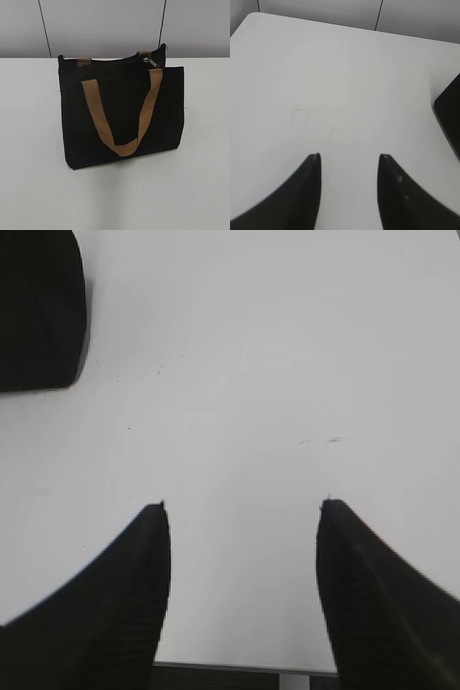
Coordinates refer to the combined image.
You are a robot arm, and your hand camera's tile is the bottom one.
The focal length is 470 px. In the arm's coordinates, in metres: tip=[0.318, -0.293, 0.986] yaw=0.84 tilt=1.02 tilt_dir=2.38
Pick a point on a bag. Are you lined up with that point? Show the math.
Bag: at (10, 307)
Where the gripper would land if lowered vertically: (224, 674)
Error right in the picture ≈ -0.156 m
Error up in the picture ≈ 0.225 m
Picture right, in the arm's axes = (cos(yaw), sin(yaw)) = (cos(0.84), sin(0.84)) = (0.667, 0.745)
Picture up, in the arm's axes = (-sin(yaw), cos(yaw)) = (-0.745, 0.667)
Move = error right × picture right + error up × picture up = -0.156 × (0.667, 0.745) + 0.225 × (-0.745, 0.667) = (-0.272, 0.034) m
Target = tip + move = (0.318, -0.293) + (-0.272, 0.034) = (0.046, -0.259) m
Distance to move = √((-0.272)² + 0.034²) = 0.274 m
Lined up (within 0.02 m)? 0.274 ≥ 0.02, so no
